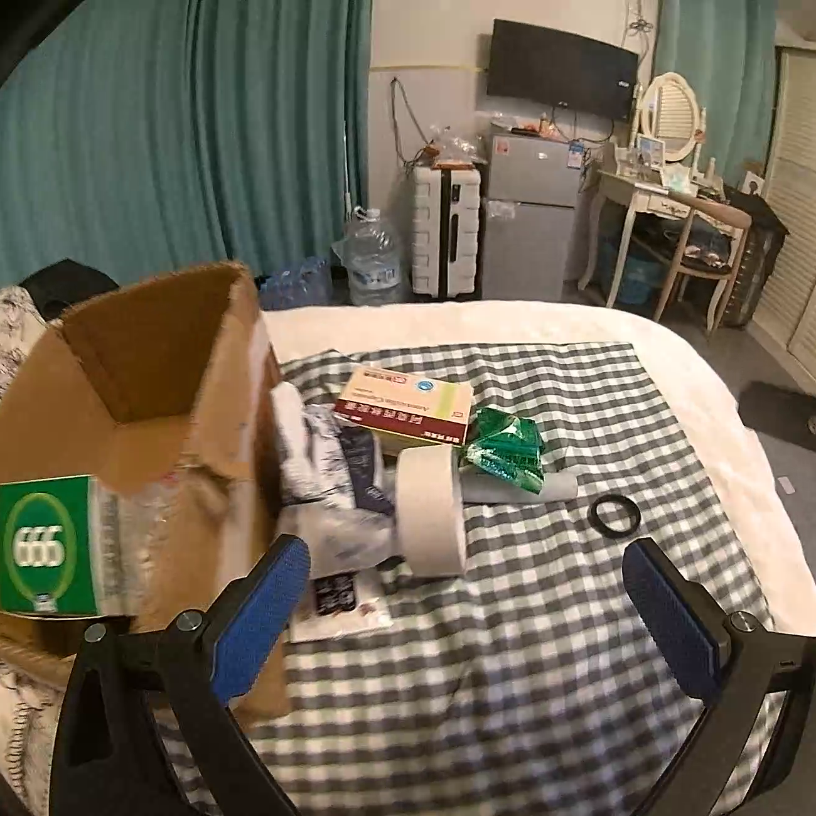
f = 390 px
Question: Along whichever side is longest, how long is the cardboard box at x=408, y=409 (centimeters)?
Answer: close to 10.1 cm

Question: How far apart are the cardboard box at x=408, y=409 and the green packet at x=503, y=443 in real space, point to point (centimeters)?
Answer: Roughly 7.5 cm in a straight line.

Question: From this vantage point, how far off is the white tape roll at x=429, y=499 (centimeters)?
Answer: The depth is 19.2 cm.

